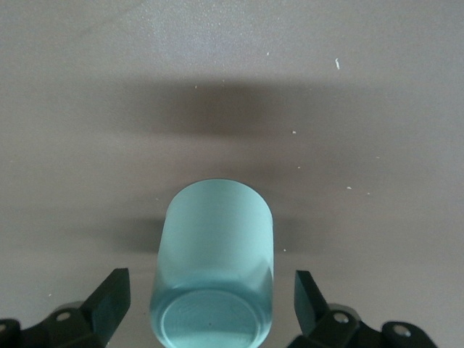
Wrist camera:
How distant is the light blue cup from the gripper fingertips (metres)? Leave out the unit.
0.048
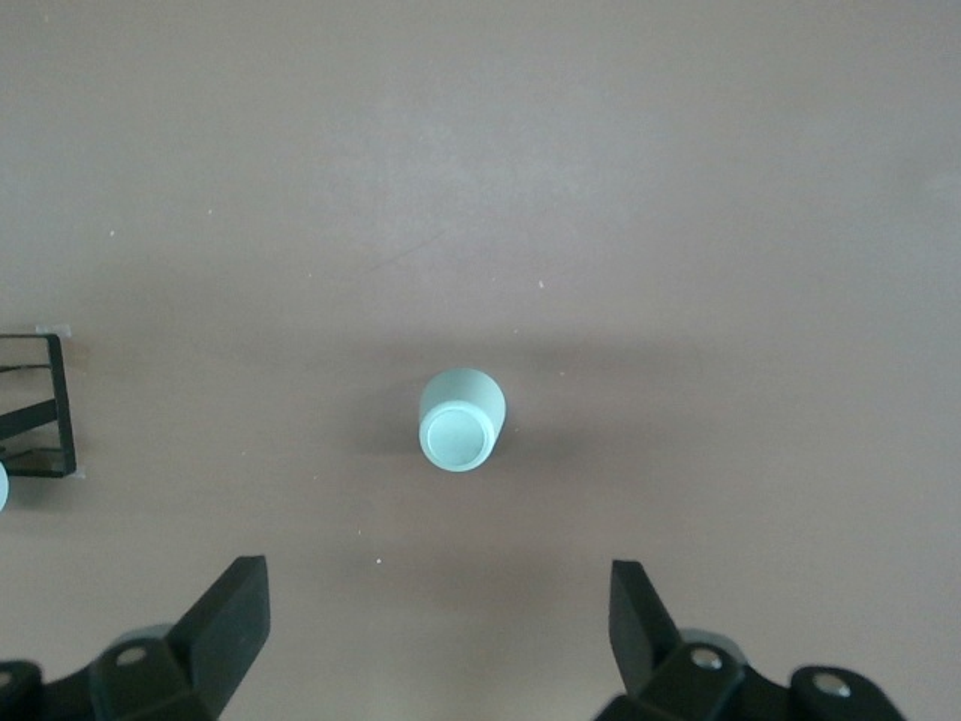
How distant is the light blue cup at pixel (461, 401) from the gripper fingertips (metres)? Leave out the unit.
0.272
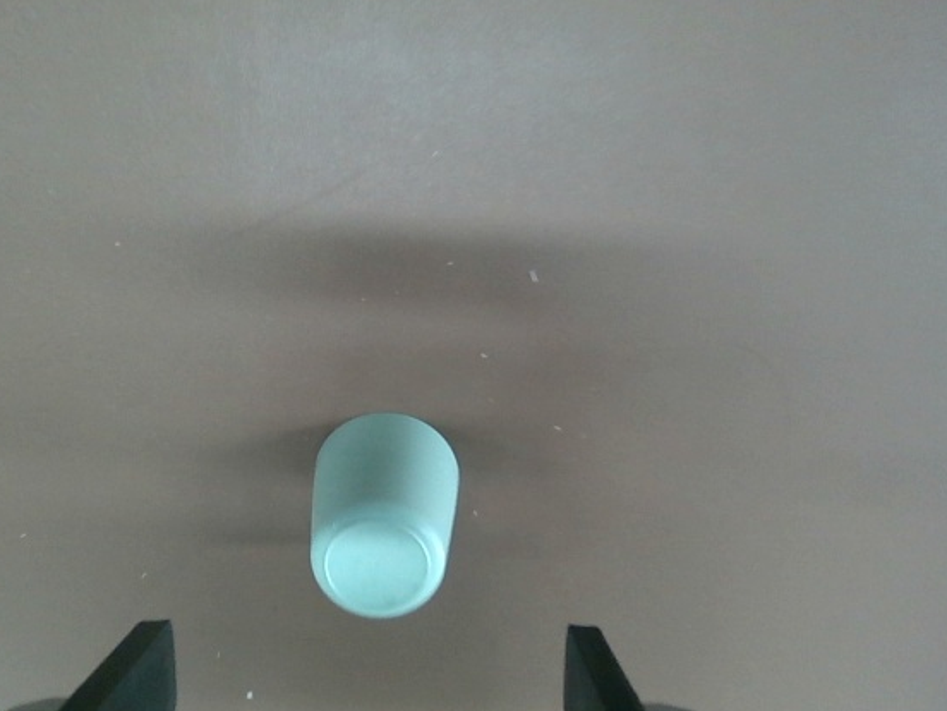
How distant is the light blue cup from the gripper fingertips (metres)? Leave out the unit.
0.133
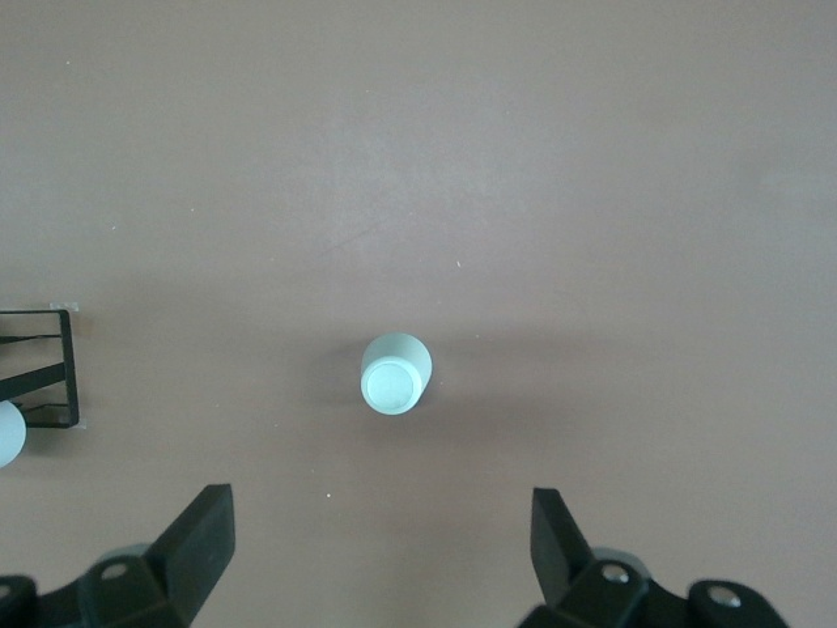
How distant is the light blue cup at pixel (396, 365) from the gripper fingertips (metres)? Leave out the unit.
0.301
